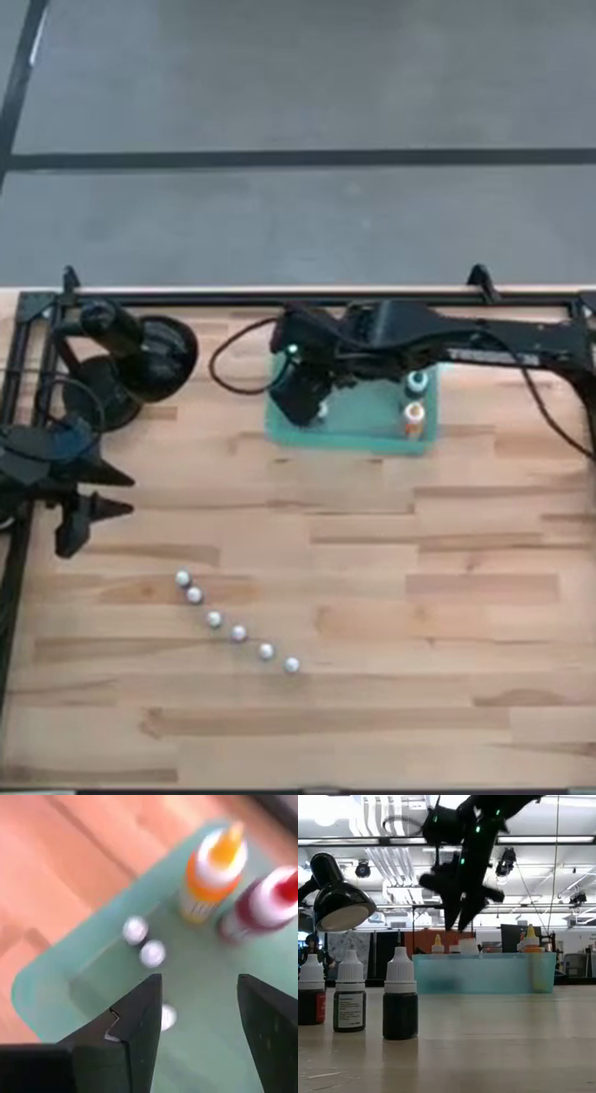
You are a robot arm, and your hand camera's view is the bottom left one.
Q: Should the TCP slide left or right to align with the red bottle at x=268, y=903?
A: I'm going with right.
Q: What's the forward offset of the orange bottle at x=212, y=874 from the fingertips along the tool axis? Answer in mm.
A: That'd be 60 mm.
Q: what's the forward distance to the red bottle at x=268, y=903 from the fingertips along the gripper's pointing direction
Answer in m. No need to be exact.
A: About 0.05 m.
